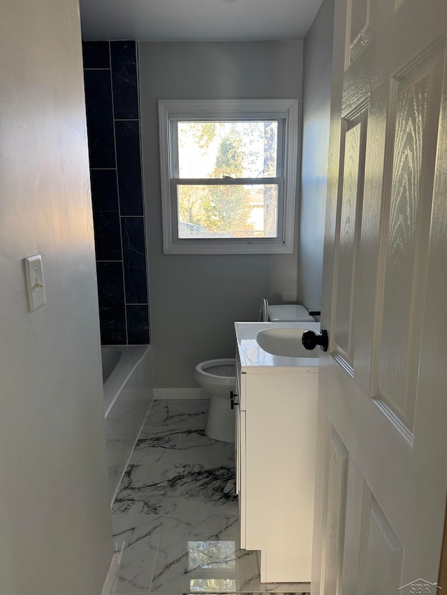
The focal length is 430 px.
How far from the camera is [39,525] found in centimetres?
99

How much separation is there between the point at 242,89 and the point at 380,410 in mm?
2641

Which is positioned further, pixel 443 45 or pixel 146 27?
pixel 146 27

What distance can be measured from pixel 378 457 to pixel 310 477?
2.84 ft

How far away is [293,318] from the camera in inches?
102

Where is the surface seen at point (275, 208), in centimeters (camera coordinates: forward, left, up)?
(307, -38, 65)

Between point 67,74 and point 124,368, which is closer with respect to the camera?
point 67,74

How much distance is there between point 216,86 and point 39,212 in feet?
7.48

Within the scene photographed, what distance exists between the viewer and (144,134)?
9.65 feet

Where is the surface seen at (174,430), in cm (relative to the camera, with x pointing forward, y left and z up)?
(283, 32, -89)

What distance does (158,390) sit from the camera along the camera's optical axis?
3303 mm

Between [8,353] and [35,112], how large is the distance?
54cm

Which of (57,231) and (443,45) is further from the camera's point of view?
(57,231)

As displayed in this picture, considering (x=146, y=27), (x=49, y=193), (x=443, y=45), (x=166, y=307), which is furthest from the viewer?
(x=166, y=307)

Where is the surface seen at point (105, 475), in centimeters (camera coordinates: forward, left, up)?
(154, 43, -64)

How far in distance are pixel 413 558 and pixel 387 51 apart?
0.83 meters

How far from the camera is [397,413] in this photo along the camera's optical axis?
732mm

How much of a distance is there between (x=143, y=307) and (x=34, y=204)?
7.27 ft

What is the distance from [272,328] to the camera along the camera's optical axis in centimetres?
204

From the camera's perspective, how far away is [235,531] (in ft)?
6.32

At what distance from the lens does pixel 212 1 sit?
89.2 inches

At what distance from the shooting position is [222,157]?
9.87ft

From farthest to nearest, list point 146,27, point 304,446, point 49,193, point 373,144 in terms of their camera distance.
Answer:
point 146,27, point 304,446, point 49,193, point 373,144
